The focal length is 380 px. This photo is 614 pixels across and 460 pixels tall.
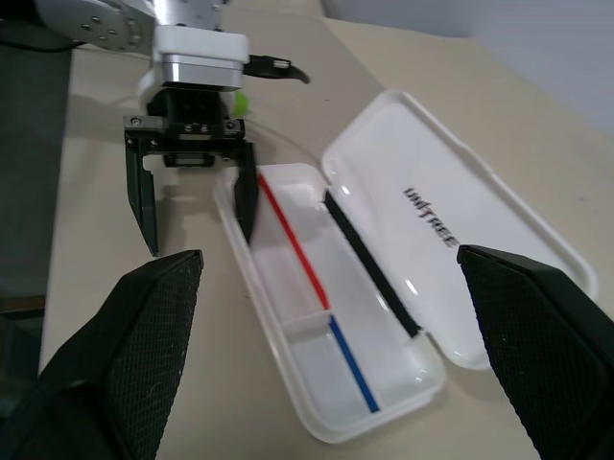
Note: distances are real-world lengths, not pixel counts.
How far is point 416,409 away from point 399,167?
18.0 cm

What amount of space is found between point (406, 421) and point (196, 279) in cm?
16.9

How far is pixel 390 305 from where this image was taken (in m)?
0.265

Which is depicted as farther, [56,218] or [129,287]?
[56,218]

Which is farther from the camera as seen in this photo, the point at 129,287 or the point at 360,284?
the point at 360,284

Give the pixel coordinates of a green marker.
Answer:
[242,99]

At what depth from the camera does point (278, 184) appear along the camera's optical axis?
1.075 ft

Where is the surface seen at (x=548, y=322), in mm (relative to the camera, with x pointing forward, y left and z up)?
(66, -43, -16)

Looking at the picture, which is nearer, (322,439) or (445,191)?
(322,439)

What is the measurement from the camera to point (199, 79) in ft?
0.716

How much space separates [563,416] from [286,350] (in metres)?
0.170

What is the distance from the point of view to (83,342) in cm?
5.9

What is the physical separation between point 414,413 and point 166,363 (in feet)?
0.601

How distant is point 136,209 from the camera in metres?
0.250

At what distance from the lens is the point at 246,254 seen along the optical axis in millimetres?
269

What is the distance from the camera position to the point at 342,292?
26.3 cm

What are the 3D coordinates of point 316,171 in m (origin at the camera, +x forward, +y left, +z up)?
(0.352, -0.013, 0.054)

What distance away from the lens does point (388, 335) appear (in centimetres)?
24.5
